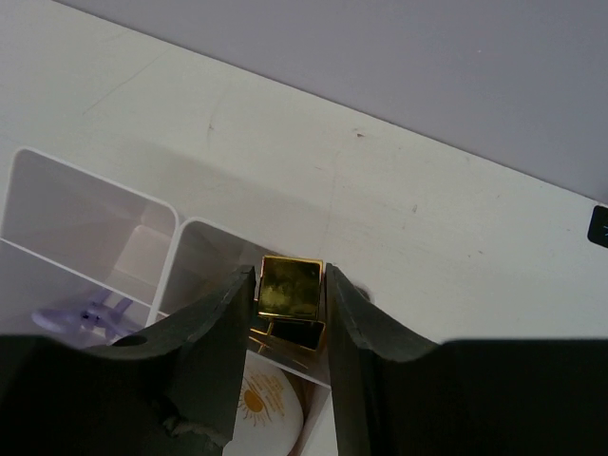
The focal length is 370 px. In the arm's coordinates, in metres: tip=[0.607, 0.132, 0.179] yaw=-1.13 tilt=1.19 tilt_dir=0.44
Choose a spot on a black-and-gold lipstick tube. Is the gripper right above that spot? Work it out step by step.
Black-and-gold lipstick tube: at (291, 290)
Where the gripper would land: (288, 274)
Gap right in the picture: about 0.002 m
Gap up in the picture: about -0.008 m
Picture right, in the arm's axes = (cos(yaw), sin(yaw)) = (cos(-1.13), sin(-1.13)) = (0.427, -0.904)
Picture up, in the arm's axes = (-sin(yaw), cos(yaw)) = (0.904, 0.427)
Move = gap right * picture right + gap up * picture up = 0.002 * (0.427, -0.904) + (-0.008) * (0.904, 0.427) = (-0.006, -0.005) m
Target = tip + move = (0.607, 0.132) + (-0.006, -0.005) = (0.601, 0.127) m
Length of the move = sqrt((-0.006)^2 + (-0.005)^2) = 0.008 m
Lined up (within 0.02 m)? 0.008 < 0.02, so yes
